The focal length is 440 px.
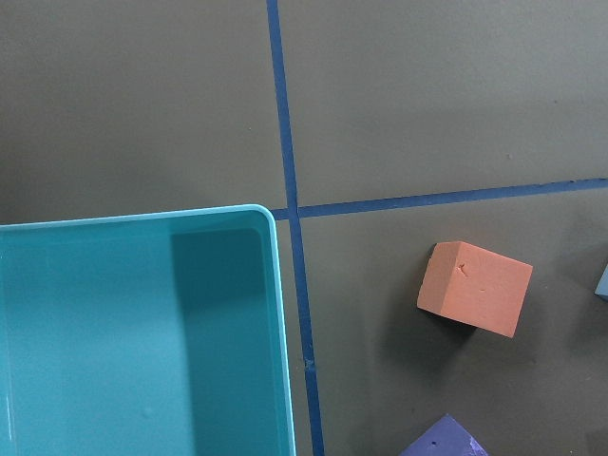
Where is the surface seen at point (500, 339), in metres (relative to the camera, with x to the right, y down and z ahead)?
(0.181, 0.101, 0.409)

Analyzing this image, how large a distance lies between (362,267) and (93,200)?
242 millimetres

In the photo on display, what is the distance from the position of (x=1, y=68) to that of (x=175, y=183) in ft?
0.585

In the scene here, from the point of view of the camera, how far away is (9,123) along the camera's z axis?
1.239ft

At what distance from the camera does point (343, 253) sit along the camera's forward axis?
39.9 centimetres

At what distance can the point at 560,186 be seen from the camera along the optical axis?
1.372ft

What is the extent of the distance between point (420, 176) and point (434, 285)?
102 mm

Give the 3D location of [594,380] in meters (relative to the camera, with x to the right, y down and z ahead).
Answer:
(0.274, 0.142, 0.415)

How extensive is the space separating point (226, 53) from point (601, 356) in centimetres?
44.9

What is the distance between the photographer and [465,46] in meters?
0.415

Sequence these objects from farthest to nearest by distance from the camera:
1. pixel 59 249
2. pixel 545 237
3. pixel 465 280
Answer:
pixel 545 237
pixel 59 249
pixel 465 280

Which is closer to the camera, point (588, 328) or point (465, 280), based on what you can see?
point (465, 280)

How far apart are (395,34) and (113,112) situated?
0.264 m

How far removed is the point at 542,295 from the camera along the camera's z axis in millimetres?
413

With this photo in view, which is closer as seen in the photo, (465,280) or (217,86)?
(465,280)

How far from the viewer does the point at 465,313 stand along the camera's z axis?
1.140 ft

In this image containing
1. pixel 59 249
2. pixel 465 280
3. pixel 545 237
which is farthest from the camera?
pixel 545 237

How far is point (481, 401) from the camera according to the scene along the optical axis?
40.5 centimetres

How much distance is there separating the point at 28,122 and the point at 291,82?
23.0cm

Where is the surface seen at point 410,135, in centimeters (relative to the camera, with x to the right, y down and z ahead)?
(9.8, -8.8, 40.8)

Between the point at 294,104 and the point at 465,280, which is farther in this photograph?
the point at 294,104

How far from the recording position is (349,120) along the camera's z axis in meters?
0.403

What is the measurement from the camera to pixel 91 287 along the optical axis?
14.85 inches
